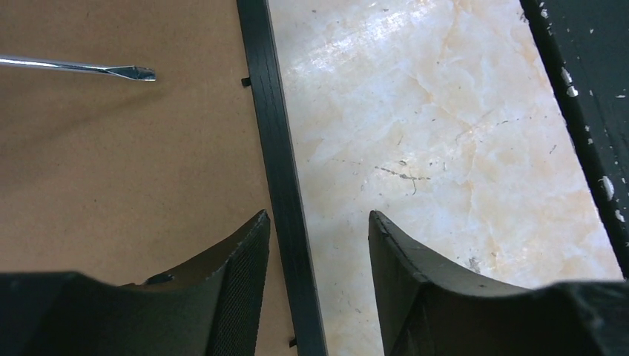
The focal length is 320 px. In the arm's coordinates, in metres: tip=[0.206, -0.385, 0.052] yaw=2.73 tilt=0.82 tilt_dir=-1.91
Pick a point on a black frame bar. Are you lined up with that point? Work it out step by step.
Black frame bar: pixel (285, 186)
Where the gripper would land, going straight down: (324, 207)
Error right in the image ≈ -0.021 m
Error up in the image ≈ 0.014 m
Image right, in the arm's axes = (cos(yaw), sin(yaw)) = (cos(2.73), sin(2.73)) = (-0.916, 0.400)
Image up, in the arm's axes = (-sin(yaw), cos(yaw)) = (-0.400, -0.916)
Move = error right · image right + error up · image up = -0.021 · (-0.916, 0.400) + 0.014 · (-0.400, -0.916) = (0.014, -0.021) m
New position = tip + move = (0.206, -0.385) + (0.014, -0.021) = (0.220, -0.406) m
Length of the move = √(0.014² + (-0.021)²) = 0.025 m
Lined up (within 0.02 m)? 0.025 ≥ 0.02, so no
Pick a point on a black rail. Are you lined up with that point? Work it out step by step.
Black rail: pixel (579, 111)
Where the gripper would land, going straight down: (324, 207)
Error right in the image ≈ 0.144 m
Error up in the image ≈ 0.056 m
Image right, in the arm's axes = (cos(yaw), sin(yaw)) = (cos(2.73), sin(2.73)) = (-0.916, 0.400)
Image up, in the arm's axes = (-sin(yaw), cos(yaw)) = (-0.400, -0.916)
Move = error right · image right + error up · image up = 0.144 · (-0.916, 0.400) + 0.056 · (-0.400, -0.916) = (-0.154, 0.006) m
New position = tip + move = (0.206, -0.385) + (-0.154, 0.006) = (0.052, -0.379) m
Length of the move = √((-0.154)² + 0.006²) = 0.154 m
Lined up (within 0.02 m)? 0.154 ≥ 0.02, so no
